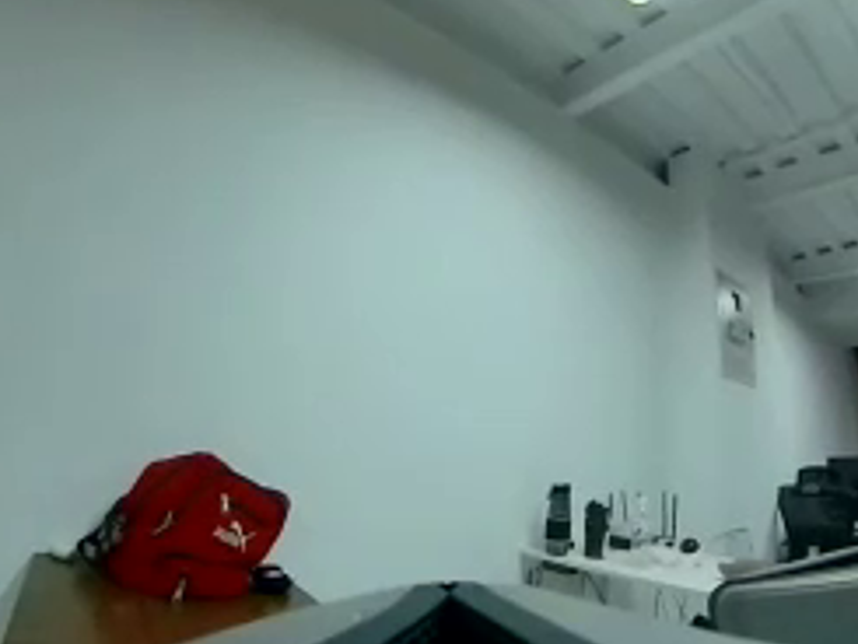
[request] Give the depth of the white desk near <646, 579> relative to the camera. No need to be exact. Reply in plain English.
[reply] Roughly 138 cm from the viewpoint.
